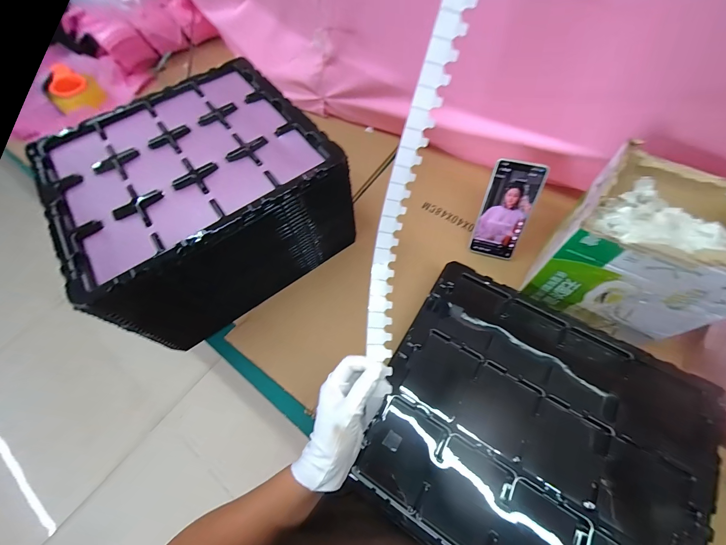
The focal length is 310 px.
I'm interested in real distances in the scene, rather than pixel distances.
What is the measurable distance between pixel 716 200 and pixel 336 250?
533mm

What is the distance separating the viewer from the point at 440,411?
1.305 feet

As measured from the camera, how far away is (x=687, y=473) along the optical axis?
0.345m

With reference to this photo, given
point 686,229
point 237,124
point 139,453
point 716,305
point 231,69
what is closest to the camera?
point 716,305

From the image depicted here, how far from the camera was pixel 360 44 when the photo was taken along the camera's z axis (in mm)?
603

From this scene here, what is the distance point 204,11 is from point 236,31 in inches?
5.89

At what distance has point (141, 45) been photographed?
0.901m

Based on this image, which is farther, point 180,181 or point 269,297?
point 269,297

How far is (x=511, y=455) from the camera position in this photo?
36.9 cm

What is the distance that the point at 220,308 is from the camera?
489mm

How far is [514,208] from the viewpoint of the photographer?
0.514 meters

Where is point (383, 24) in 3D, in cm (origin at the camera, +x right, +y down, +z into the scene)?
(4.0, -48.0, 59.6)

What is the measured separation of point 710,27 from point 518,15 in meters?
0.238

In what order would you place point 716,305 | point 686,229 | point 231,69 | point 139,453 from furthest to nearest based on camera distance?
point 139,453 → point 231,69 → point 686,229 → point 716,305

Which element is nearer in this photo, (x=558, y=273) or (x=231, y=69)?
(x=558, y=273)

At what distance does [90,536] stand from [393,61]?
167.7 centimetres

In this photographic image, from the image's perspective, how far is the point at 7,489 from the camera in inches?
33.52

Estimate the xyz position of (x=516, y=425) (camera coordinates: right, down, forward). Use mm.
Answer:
(193, 192, 387)

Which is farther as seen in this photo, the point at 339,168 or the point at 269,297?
the point at 269,297

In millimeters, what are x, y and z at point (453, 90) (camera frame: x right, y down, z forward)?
(152, -307, 520)

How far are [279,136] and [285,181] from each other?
0.092 meters

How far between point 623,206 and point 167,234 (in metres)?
0.610

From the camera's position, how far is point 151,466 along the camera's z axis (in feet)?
3.665
